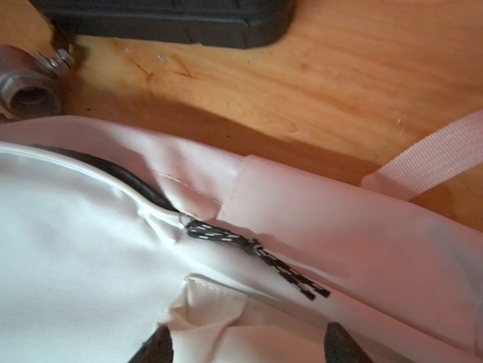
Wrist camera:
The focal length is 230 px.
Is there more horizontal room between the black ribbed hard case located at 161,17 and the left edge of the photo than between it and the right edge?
no
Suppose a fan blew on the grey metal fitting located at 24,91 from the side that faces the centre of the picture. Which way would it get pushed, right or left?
left
